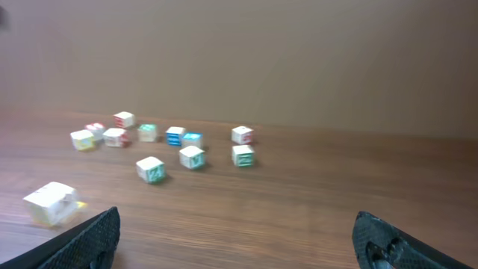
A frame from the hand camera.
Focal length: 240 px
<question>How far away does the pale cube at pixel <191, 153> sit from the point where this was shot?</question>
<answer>44.3 cm</answer>
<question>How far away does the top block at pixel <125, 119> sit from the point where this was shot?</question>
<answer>59.1 cm</answer>
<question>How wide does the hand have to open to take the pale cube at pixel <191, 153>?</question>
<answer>4.4 cm</answer>
